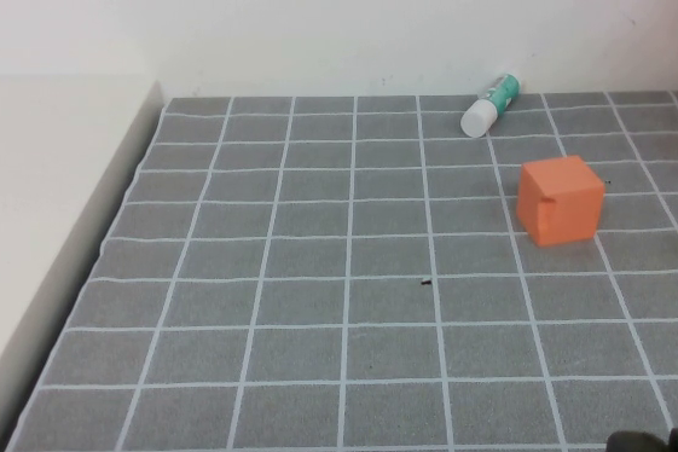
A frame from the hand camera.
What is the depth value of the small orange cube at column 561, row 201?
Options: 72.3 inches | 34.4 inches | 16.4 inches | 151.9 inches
16.4 inches
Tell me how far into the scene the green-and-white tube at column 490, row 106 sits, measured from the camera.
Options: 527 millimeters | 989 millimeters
527 millimeters
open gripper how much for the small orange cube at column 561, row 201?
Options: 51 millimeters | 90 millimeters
51 millimeters
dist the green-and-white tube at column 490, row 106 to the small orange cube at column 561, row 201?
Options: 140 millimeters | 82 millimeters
140 millimeters
